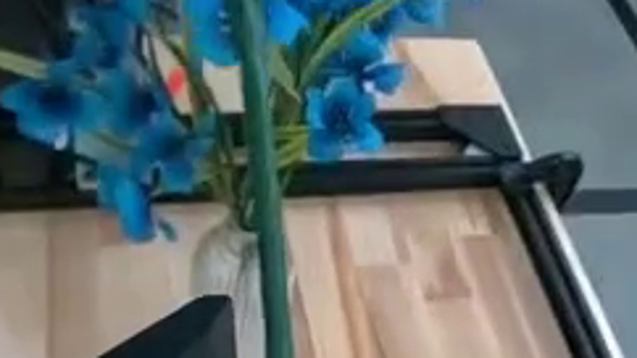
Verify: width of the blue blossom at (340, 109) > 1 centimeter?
yes
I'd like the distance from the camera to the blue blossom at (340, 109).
32 centimeters
